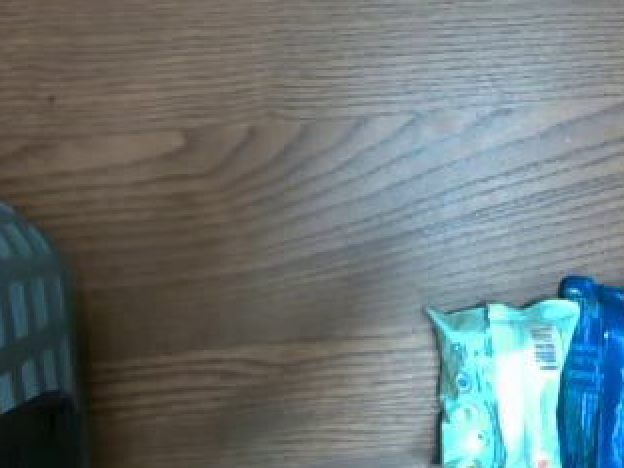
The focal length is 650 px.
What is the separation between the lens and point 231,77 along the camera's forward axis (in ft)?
1.232

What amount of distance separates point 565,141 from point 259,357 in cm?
21.7

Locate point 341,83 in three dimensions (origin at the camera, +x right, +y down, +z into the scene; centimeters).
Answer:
(1.7, -8.7, 37.2)

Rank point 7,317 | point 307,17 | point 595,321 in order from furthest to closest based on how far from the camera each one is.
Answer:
point 307,17, point 595,321, point 7,317

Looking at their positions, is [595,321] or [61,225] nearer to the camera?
[595,321]

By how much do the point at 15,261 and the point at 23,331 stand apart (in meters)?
0.029

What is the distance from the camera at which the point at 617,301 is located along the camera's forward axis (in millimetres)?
352

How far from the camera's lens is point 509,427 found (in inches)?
13.38

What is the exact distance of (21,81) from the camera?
38.3 cm

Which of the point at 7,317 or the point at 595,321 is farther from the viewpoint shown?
the point at 595,321

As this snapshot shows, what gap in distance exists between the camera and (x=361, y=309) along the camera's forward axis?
37.6 cm

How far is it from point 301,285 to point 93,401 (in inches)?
5.11

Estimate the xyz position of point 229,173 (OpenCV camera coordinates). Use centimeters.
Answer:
(-4.5, -3.5, 37.8)

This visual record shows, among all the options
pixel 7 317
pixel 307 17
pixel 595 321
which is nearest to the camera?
pixel 7 317

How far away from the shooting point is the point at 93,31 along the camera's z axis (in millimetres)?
380

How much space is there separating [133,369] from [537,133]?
0.874ft

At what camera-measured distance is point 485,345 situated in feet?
1.139

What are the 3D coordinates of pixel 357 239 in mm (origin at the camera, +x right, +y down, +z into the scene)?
(27, 3, 374)

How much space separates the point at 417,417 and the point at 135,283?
0.176m

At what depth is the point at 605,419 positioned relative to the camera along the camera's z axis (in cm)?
33.6

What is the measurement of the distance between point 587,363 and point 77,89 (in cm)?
32.1

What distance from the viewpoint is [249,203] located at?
378mm

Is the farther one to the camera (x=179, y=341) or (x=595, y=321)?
(x=179, y=341)
